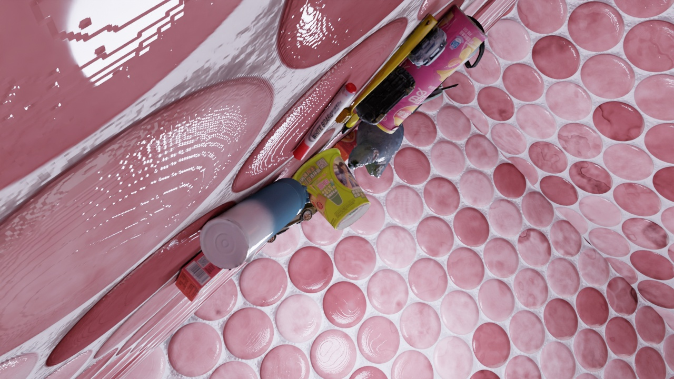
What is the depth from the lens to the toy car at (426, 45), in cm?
66.5
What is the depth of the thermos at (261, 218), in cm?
65.6
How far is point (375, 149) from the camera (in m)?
0.975
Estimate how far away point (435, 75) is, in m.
0.733
